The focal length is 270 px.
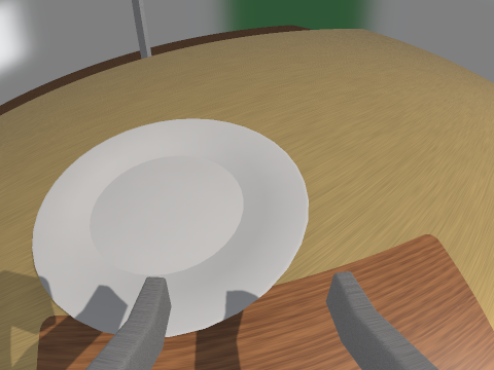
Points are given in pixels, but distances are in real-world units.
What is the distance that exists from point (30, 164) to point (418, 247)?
0.499m

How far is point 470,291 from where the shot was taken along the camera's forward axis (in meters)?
0.167

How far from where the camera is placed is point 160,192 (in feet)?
0.840

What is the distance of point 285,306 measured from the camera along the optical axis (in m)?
0.176

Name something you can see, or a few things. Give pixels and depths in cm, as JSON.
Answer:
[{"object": "plate", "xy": [171, 223], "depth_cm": 22.7}]

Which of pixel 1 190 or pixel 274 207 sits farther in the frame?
pixel 1 190

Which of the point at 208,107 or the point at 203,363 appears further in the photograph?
the point at 208,107

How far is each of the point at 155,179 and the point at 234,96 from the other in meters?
0.228

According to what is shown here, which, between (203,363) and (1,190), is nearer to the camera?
(203,363)

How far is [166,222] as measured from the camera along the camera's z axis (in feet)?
0.749

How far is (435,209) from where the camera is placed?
24.1 cm

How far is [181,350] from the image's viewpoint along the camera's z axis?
0.493ft

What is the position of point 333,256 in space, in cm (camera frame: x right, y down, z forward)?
(7.1, 5.8, 20.7)

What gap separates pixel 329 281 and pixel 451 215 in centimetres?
17.2

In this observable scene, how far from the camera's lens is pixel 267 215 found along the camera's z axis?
22.5 cm

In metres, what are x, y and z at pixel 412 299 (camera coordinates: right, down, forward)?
(0.133, 0.090, 0.171)

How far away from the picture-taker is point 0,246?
19.8cm

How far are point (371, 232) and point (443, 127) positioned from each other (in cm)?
31.9
